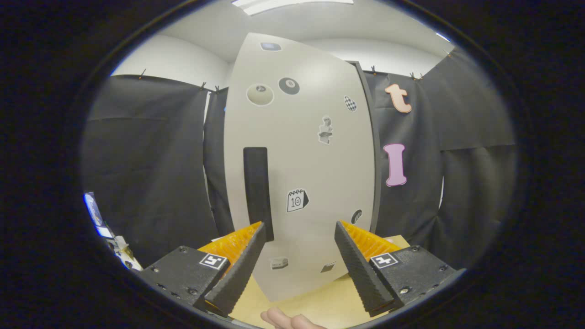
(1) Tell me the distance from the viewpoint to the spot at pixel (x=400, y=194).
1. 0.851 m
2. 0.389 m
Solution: 1.
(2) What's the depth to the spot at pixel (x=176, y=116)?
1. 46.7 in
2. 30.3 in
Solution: 2.
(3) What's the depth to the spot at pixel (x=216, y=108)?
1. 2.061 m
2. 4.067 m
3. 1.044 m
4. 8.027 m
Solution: 3.
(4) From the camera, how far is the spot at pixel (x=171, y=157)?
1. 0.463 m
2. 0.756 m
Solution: 2.
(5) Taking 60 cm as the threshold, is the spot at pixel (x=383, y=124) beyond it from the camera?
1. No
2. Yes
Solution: 2.
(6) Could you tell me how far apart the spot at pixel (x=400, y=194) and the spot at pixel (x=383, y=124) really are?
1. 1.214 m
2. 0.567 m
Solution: 2.
